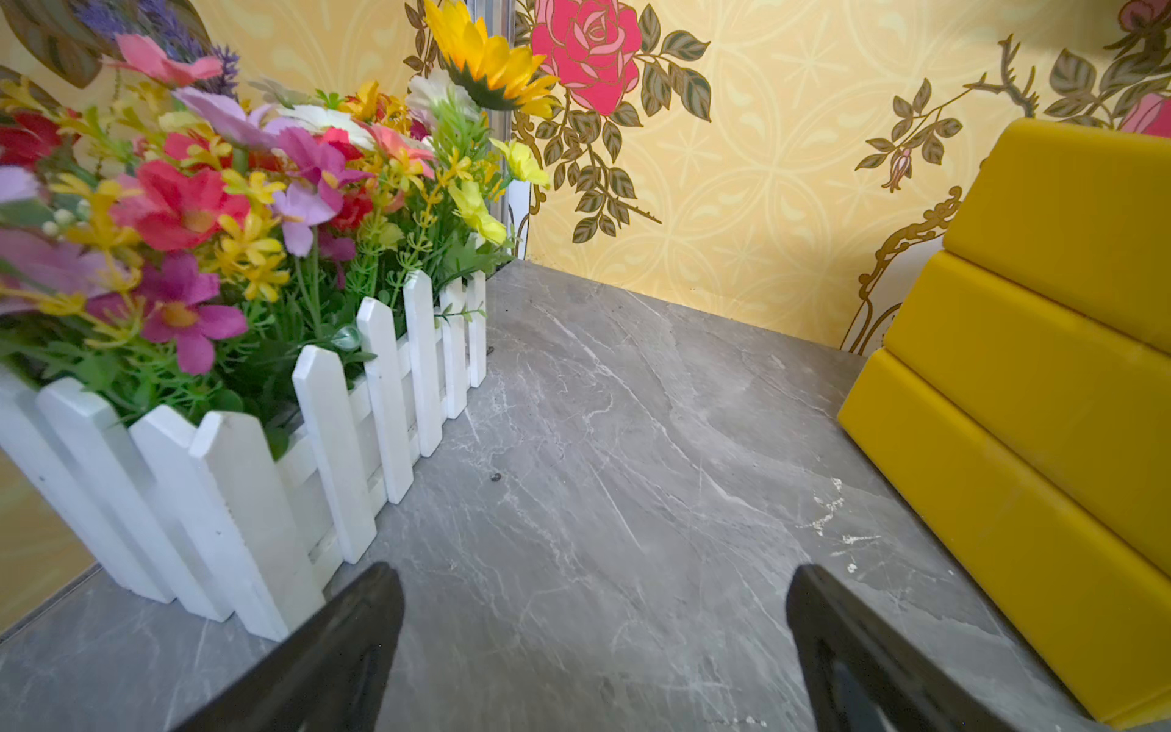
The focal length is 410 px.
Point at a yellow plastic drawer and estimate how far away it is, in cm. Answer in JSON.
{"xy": [970, 486], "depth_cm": 25.0}
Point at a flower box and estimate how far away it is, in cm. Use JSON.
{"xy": [221, 527], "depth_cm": 13.5}
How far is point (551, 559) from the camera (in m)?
0.229
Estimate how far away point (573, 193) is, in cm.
51.7
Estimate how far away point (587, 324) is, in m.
0.439
